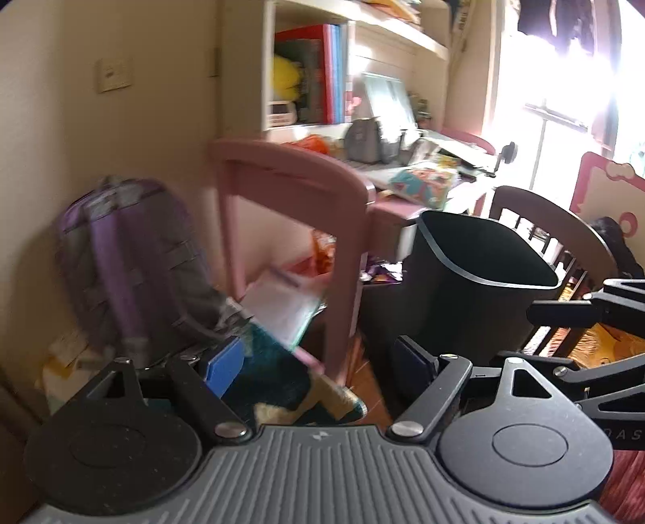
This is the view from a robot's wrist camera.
<question>How far into the scene is the spot at pixel (322, 178), counting from the camera?
A. 27.4 centimetres B. 51.5 centimetres C. 96.9 centimetres D. 14.5 centimetres</question>
<answer>B.</answer>
<question>How far into the scene is the spot at pixel (101, 278), counting from the camera?
A. 86.2 centimetres B. 51.0 centimetres</question>
<answer>B.</answer>
<question>How far into the scene is the spot at pixel (447, 322), counting from the camera?
A. 141.7 centimetres B. 72.8 centimetres C. 19.2 centimetres D. 37.4 centimetres</question>
<answer>D.</answer>
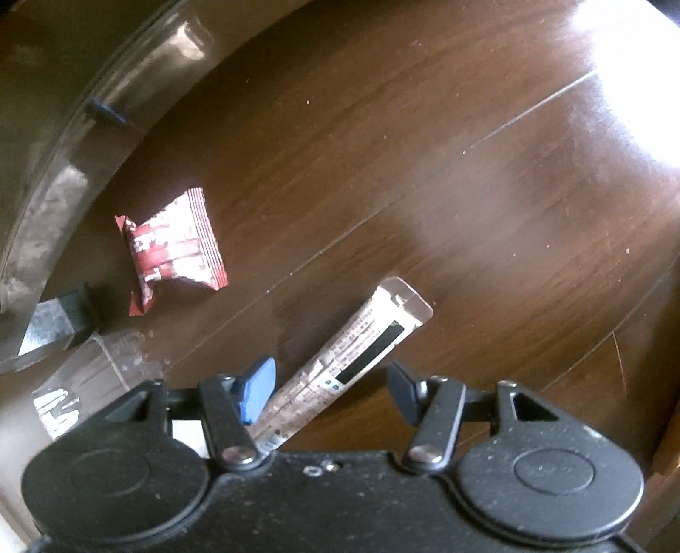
<question>How far into the scene is the spot at pixel (192, 283), counting from the camera?
A. 8.0 centimetres B. 16.3 centimetres</question>
<answer>B.</answer>
<question>How far into the scene is the spot at pixel (494, 77), counting from the camera?
A. 42.2 centimetres B. 12.8 centimetres C. 23.3 centimetres D. 76.7 centimetres</question>
<answer>B.</answer>
<question>How far into the scene is the spot at pixel (545, 336), counting from the camera?
A. 14.6 centimetres B. 9.6 centimetres C. 22.4 centimetres</question>
<answer>A.</answer>
